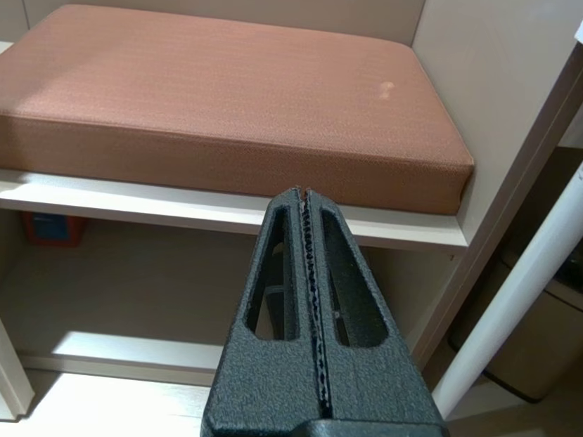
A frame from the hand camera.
Query: Tell me if the brown padded seat cushion @ x=200, y=93 is beyond 80 cm from the camera. Answer in JSON.
Result: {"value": false}
Query: i need the depth for the surface at x=514, y=175
Use centimetres. No need to be exact. Answer in JSON.
Result: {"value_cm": 53}
Query: what's the real distance the brown padded seat cushion @ x=200, y=93 to the surface at x=105, y=237
Use centimetres. No need to be exact. Answer in JSON.
Result: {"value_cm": 50}
Query: The surface at x=290, y=48 is how far from the camera? Use centimetres. No need to be exact. Answer in JSON.
Result: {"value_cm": 80}
Query: Tell me: the surface at x=105, y=237 or the surface at x=202, y=351, which is nearer the camera? Answer in JSON.
Result: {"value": "surface at x=202, y=351"}
Query: Estimate how far from the lens the surface at x=382, y=104 is. Use centimetres. No need to be exact. Answer in JSON.
Result: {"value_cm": 67}
Query: Along the viewing direction, how far away is the surface at x=71, y=402? Use centimetres. No need to be exact. Answer in JSON.
Result: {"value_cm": 77}
